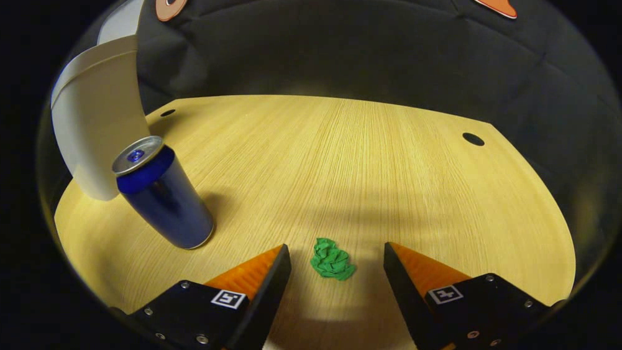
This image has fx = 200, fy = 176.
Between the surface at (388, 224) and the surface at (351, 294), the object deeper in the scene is the surface at (388, 224).
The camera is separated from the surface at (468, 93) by 336 millimetres.
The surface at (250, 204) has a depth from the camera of 214 millimetres.
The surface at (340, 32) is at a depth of 317 millimetres.
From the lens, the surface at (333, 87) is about 441 millimetres away.
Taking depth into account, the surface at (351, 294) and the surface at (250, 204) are 147 millimetres apart.
